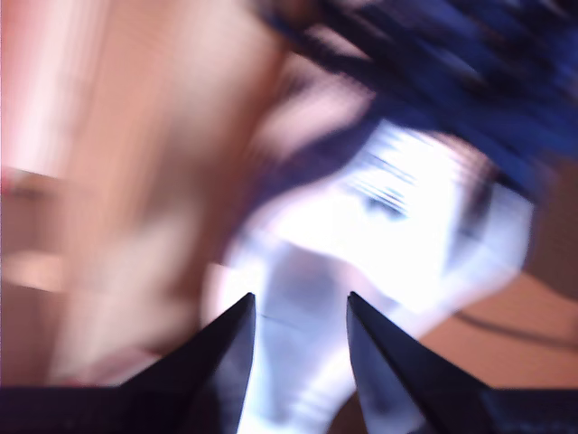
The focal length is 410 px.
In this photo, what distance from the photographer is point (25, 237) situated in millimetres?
286

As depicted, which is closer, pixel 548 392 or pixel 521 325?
pixel 548 392

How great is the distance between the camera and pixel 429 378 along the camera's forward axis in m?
0.082

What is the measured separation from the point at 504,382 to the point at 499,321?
32mm

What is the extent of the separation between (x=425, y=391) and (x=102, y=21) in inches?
11.38

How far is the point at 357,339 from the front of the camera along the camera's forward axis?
0.114 metres

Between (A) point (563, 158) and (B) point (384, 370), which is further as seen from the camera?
(A) point (563, 158)

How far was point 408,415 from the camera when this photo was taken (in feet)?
0.265

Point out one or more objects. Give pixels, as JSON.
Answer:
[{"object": "blurred blue shoe", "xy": [470, 80]}]

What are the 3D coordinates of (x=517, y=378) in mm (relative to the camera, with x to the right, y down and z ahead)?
(111, 80, 205)

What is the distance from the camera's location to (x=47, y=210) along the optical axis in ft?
1.008

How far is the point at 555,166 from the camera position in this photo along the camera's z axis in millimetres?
185

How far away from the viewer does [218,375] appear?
9.0 cm

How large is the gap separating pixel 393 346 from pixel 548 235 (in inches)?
5.32

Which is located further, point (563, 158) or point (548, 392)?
point (563, 158)

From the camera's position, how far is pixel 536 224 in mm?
191

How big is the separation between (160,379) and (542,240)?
180 millimetres

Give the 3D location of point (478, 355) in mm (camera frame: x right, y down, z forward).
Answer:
(94, 71, 212)
